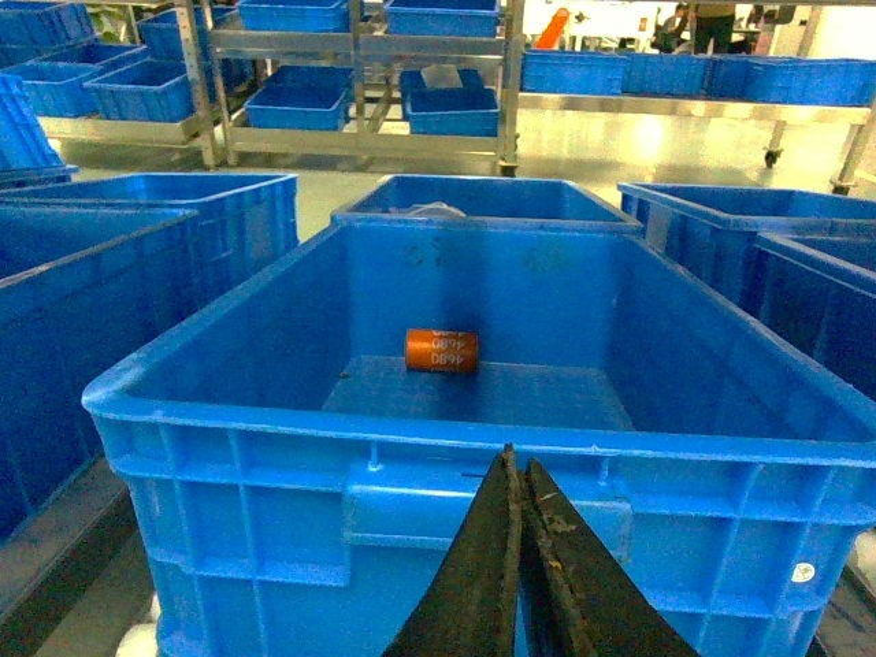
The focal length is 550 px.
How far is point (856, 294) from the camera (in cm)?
45.3
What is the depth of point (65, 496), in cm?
37.4
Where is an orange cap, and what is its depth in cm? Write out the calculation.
Position in the image: (430, 349)
Opposite edges: (405, 348), (477, 354)
Size in the image = sqrt((477 - 405)**2 + (354 - 348)**2) = 72 px
Actual size ~ 7.8 cm
Distance = focal length * actual size / size in the image = 550 * 7.8 / 72 = 59.6 cm
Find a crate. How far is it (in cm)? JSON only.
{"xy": [704, 226], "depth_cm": 67.7}
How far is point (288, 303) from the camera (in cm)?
41.5
